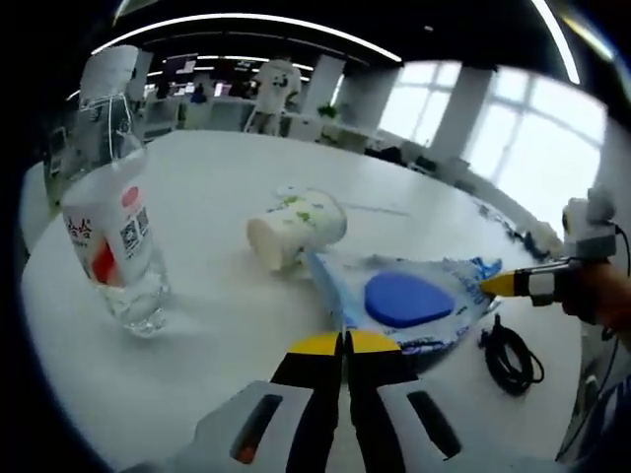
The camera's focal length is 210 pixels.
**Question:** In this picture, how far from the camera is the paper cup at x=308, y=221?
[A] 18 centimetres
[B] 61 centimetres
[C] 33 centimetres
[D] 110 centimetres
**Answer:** [A] 18 centimetres

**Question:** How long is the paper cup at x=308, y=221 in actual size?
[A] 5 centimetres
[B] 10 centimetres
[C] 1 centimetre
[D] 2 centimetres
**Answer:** [B] 10 centimetres

